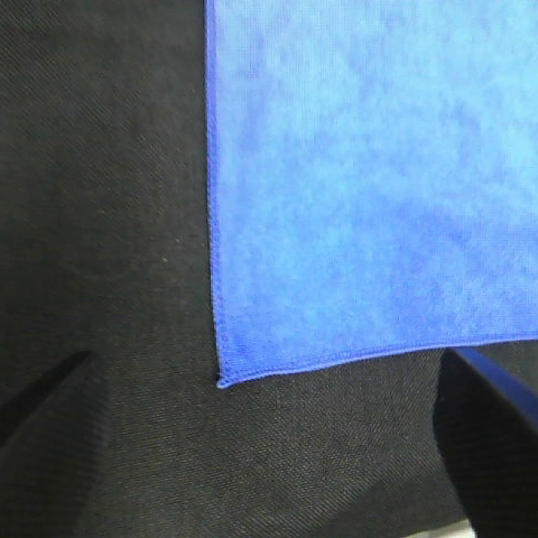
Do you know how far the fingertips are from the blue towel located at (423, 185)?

24.4 cm

